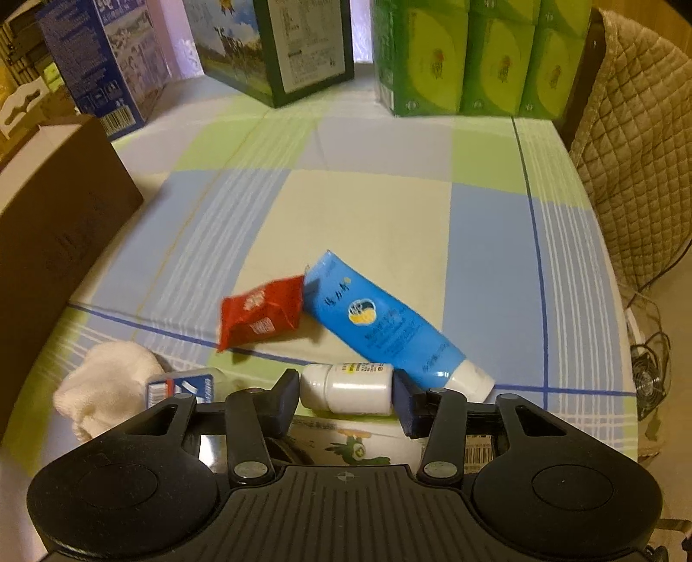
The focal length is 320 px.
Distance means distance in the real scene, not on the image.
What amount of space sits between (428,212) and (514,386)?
0.147m

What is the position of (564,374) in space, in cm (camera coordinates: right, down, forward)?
(14.7, 5.1, 17.7)

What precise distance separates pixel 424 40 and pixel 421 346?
0.287 m

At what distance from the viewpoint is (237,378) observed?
7.63 inches

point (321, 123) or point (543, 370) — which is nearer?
point (543, 370)

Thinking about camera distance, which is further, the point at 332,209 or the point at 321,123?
the point at 321,123

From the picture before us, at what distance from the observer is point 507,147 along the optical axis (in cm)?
28.6

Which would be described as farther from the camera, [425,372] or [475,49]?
[475,49]

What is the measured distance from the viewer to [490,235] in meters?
0.233

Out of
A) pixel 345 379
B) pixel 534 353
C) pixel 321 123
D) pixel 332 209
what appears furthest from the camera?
pixel 321 123

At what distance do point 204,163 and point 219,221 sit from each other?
10.0 centimetres

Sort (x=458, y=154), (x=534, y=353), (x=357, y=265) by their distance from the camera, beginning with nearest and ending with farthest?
(x=534, y=353) → (x=357, y=265) → (x=458, y=154)

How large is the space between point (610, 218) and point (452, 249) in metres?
0.491

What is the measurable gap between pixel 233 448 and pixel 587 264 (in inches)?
11.03

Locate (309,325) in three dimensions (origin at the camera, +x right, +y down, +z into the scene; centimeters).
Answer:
(-2.3, 1.7, 20.7)

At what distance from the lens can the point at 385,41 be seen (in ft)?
0.817

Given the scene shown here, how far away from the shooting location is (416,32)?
226 mm

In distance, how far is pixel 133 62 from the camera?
31.2cm

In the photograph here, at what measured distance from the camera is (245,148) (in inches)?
12.06

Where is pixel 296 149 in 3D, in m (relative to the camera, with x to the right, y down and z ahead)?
(-0.048, -0.148, 0.297)

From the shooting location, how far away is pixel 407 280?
21.9cm

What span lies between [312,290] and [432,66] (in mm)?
261

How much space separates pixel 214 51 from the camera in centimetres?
35.1
